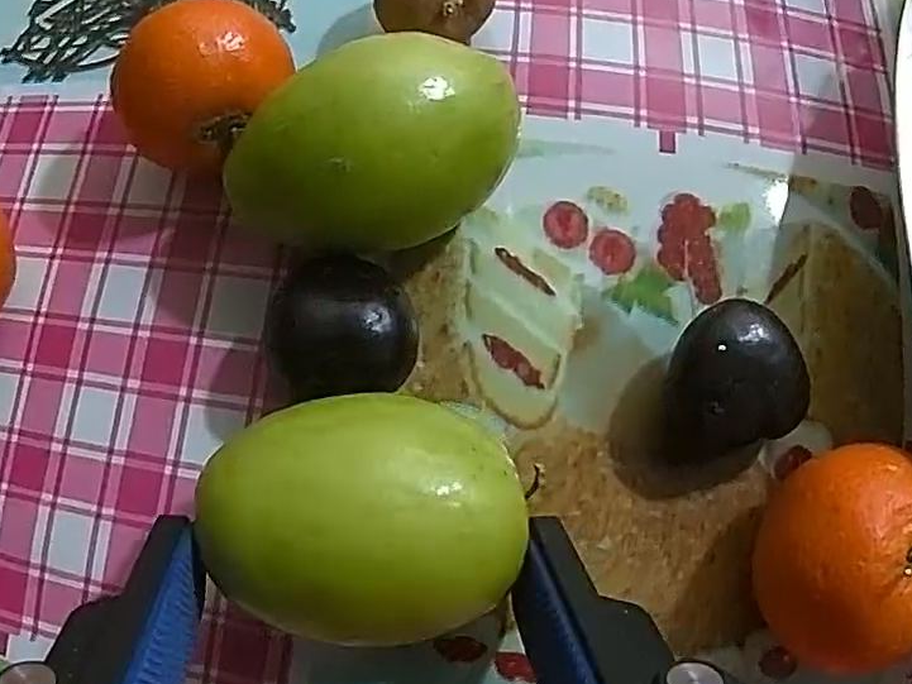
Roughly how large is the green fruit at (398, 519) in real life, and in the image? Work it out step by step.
True size ≈ 4.9 cm
Edges: (195, 519), (526, 519)
Apparent size = 526 - 195 = 331 px
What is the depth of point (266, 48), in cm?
13.9
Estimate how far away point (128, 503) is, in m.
0.147
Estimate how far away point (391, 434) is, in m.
0.109
